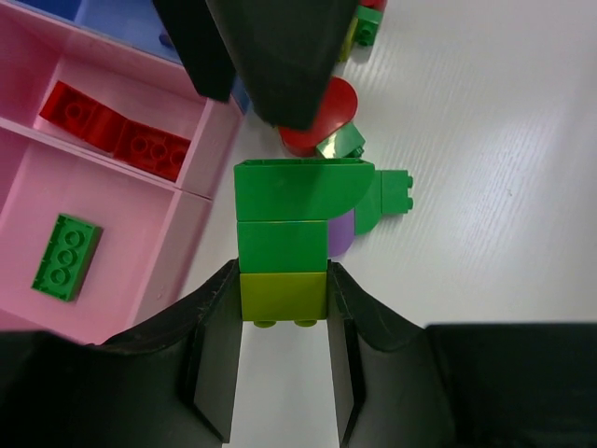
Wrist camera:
Edge to edge, the green brick spans 3.5 centimeters.
Measured along its longest side, the green brick is about 6.4 centimeters.
